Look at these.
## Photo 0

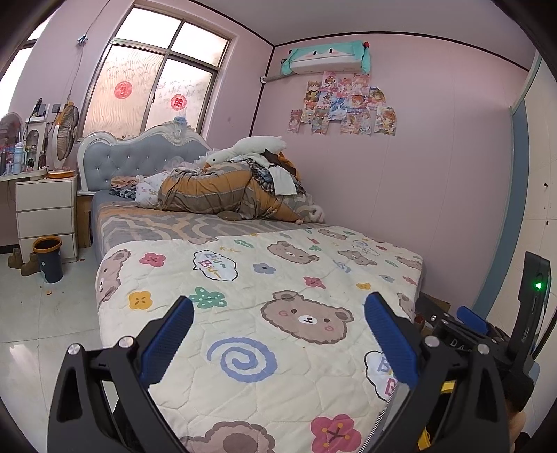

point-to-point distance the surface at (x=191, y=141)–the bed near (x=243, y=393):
7.6ft
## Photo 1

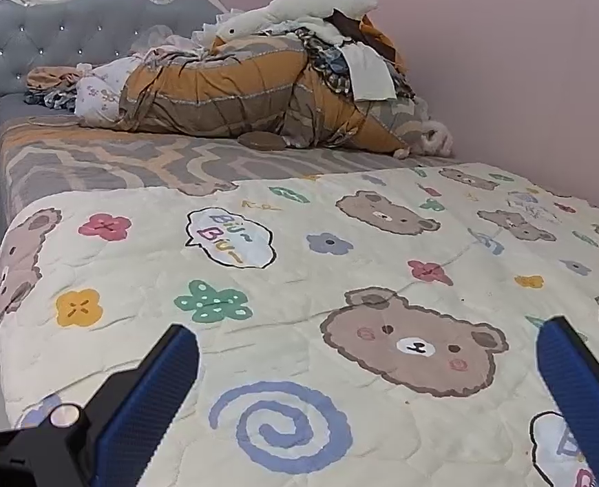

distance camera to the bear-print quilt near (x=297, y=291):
1.9ft
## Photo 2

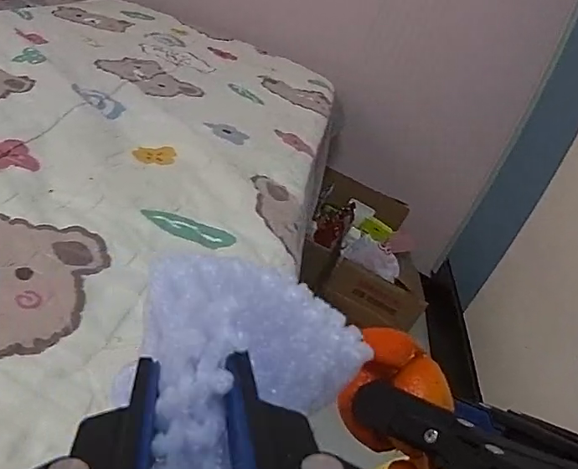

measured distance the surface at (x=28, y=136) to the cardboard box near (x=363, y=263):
3.3ft
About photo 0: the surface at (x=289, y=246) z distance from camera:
3.4ft
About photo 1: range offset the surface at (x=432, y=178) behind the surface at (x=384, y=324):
2.8ft
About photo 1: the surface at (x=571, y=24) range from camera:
4.5ft
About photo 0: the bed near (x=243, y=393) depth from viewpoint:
0.8ft
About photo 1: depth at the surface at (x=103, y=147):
3.6ft
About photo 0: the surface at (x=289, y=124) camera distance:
7.4ft
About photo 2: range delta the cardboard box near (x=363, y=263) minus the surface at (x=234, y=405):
4.3ft
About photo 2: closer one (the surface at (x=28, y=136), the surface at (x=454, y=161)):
the surface at (x=28, y=136)
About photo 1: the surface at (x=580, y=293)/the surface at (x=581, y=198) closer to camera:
the surface at (x=580, y=293)
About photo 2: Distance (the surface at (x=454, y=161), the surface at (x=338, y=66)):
1.7ft
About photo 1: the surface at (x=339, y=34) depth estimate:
5.3ft
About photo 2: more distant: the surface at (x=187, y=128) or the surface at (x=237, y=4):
the surface at (x=237, y=4)
